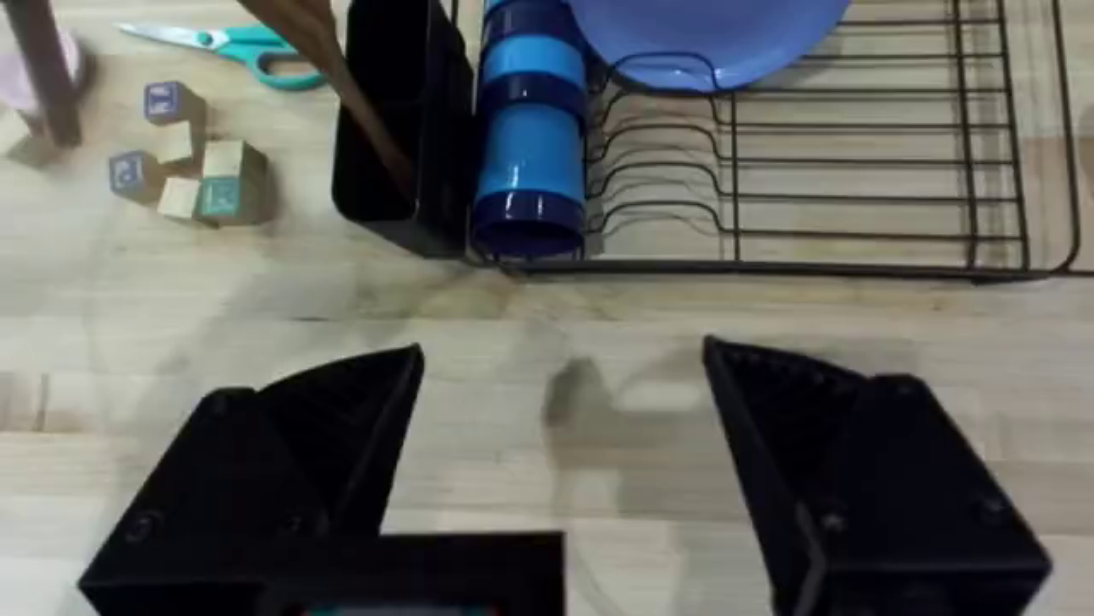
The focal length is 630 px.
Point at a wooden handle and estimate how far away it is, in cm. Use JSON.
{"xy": [313, 36], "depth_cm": 32.9}
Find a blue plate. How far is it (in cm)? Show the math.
Position in the image: (701, 45)
Edge pixels: (590, 46), (814, 46)
Span in the image = 814 - 590 = 224 px
Real span: about 15.1 cm
Depth = focal length * real span / span in the image = 630 * 15.1 / 224 = 42.5 cm
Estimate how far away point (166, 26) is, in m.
0.543
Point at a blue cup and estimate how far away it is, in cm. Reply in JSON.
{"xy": [530, 211], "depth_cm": 37.7}
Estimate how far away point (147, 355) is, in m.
0.487
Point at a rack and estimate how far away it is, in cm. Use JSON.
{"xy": [882, 165], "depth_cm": 45.5}
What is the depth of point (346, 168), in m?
0.371
